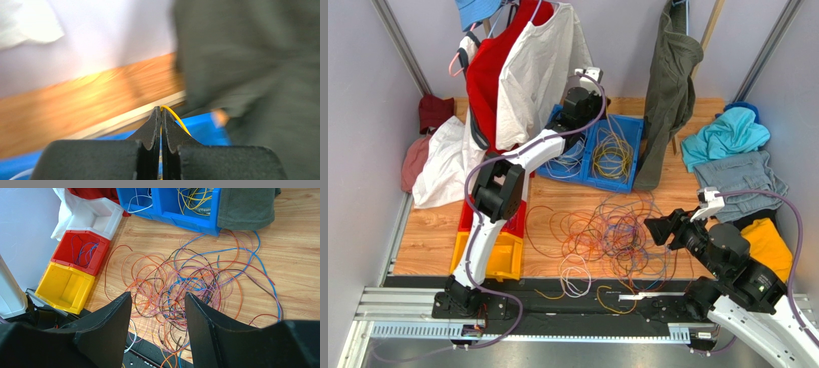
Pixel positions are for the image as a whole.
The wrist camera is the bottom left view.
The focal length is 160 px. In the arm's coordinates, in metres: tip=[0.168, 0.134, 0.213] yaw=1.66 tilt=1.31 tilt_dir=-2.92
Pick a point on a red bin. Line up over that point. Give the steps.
Red bin: at (99, 259)
Spot straight below the gripper: (205, 321)
Offset right in the image ~ -0.288 m
Offset up in the image ~ 0.200 m
Image right, in the arm's axes = (cos(yaw), sin(yaw)) = (cos(1.66), sin(1.66)) = (-0.089, 0.996)
Image up, in the arm's axes = (-sin(yaw), cos(yaw)) = (-0.996, -0.089)
Move = offset right * image right + offset up * image up = -0.288 * (-0.089, 0.996) + 0.200 * (-0.996, -0.089) = (-0.174, -0.305) m
Target = tip + move = (0.168, 0.134) + (-0.174, -0.305) = (-0.006, -0.171) m
Length of the move = sqrt((-0.174)**2 + (-0.305)**2) = 0.351 m
Lined up to begin with (within 0.02 m)? 0.351 >= 0.02, so no
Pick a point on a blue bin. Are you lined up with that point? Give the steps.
Blue bin: at (187, 223)
Spot straight below the gripper: (205, 321)
Offset right in the image ~ -0.004 m
Offset up in the image ~ 0.208 m
Image right, in the arm's axes = (cos(yaw), sin(yaw)) = (cos(1.66), sin(1.66)) = (-0.089, 0.996)
Image up, in the arm's axes = (-sin(yaw), cos(yaw)) = (-0.996, -0.089)
Move = offset right * image right + offset up * image up = -0.004 * (-0.089, 0.996) + 0.208 * (-0.996, -0.089) = (-0.207, -0.022) m
Target = tip + move = (0.168, 0.134) + (-0.207, -0.022) = (-0.039, 0.112) m
Length of the move = sqrt((-0.207)**2 + (-0.022)**2) = 0.208 m
Lined up (within 0.02 m)? 0.208 >= 0.02, so no
